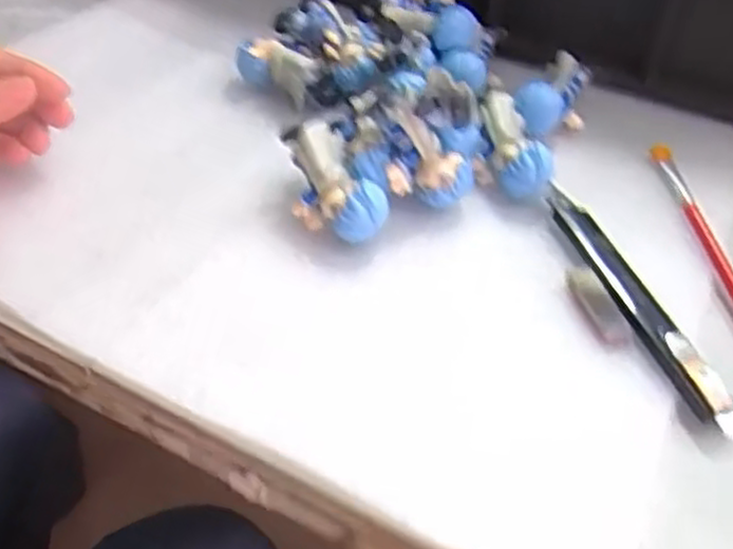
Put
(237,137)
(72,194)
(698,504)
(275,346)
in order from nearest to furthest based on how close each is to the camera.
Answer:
(698,504)
(275,346)
(72,194)
(237,137)

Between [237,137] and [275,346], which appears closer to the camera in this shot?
[275,346]

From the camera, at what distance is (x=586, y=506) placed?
27.0 centimetres

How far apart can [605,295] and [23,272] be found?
9.48 inches

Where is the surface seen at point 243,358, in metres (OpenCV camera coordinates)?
(-0.046, 0.031, 0.303)

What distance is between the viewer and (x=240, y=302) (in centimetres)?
33.0

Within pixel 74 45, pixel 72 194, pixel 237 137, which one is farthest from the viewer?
pixel 74 45

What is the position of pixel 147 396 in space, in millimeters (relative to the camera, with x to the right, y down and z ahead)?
(-79, 43, 297)

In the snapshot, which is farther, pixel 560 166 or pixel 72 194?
pixel 560 166

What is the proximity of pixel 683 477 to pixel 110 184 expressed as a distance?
10.98 inches

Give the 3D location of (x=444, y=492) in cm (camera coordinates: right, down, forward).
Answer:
(2.6, 7.0, 26.7)

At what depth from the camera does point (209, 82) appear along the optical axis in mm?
449

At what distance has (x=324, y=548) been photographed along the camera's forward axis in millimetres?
962

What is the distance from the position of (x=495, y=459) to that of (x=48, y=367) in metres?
0.18

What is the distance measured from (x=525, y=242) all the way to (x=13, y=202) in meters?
0.23

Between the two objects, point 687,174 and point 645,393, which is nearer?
point 645,393

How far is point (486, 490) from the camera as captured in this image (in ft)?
0.89

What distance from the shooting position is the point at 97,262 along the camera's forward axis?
13.54 inches

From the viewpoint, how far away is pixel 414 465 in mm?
273

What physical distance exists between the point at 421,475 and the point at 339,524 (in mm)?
34

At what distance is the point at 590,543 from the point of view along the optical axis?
26.2cm

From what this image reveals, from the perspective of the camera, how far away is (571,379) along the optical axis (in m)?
0.31

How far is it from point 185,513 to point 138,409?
0.18 metres
